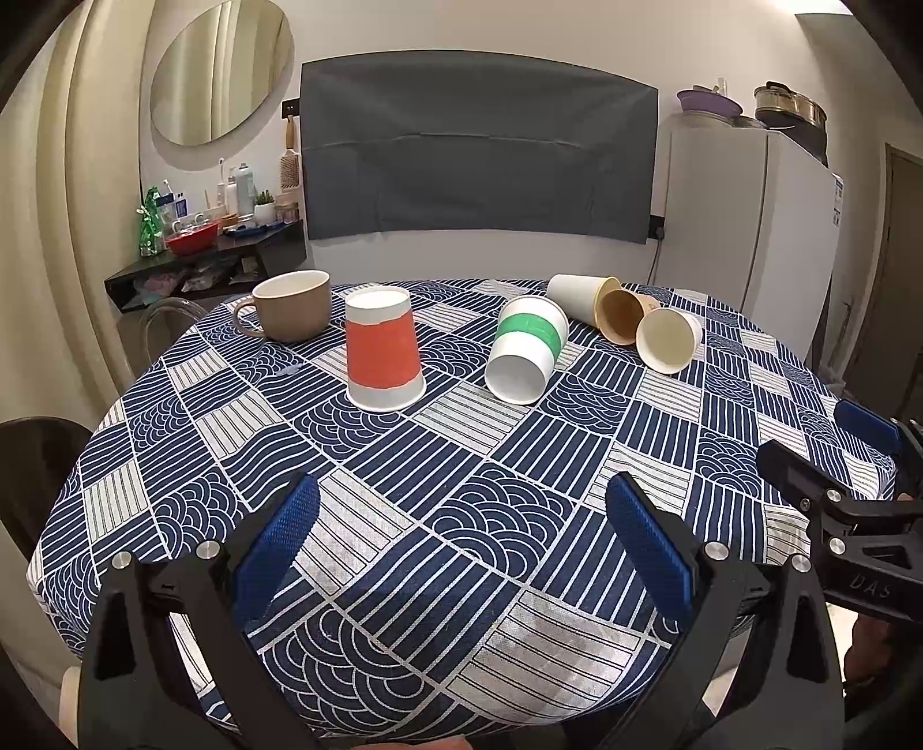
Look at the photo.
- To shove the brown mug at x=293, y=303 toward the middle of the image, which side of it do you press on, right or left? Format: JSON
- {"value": "left"}
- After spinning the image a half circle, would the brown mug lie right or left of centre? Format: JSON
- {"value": "right"}
